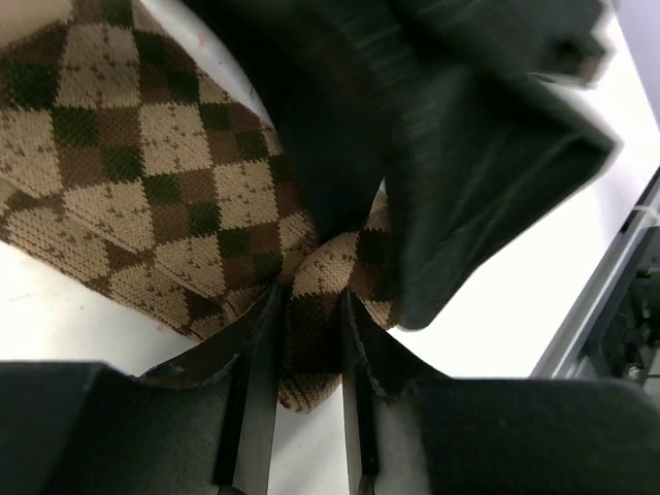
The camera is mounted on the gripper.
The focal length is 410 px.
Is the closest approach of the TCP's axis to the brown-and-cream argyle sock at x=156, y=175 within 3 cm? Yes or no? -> no
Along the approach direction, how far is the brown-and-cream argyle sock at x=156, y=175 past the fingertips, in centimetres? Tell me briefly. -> About 3.1 cm.
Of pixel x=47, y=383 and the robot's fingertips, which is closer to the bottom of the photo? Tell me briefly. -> Pixel x=47, y=383 is closer to the bottom edge than the robot's fingertips.
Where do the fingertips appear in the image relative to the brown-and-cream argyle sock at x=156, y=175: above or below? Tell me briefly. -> The fingertips appear below the brown-and-cream argyle sock at x=156, y=175 in the image.
